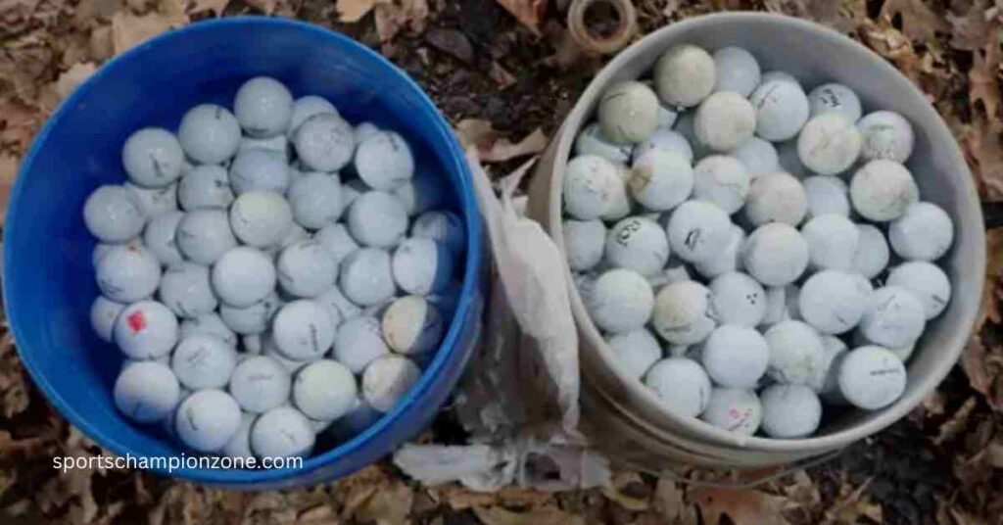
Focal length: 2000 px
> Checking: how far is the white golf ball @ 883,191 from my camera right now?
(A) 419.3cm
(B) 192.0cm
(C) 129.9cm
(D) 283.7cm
(C)
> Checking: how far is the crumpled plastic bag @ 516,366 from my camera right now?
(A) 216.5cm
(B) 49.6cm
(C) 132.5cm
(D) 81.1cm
(C)
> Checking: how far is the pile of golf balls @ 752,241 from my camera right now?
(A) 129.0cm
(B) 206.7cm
(A)
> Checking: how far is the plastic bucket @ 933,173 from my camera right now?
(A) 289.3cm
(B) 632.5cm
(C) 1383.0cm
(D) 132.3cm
(D)
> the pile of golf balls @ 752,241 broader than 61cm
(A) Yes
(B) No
(B)
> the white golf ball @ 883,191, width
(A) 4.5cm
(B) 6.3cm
(A)
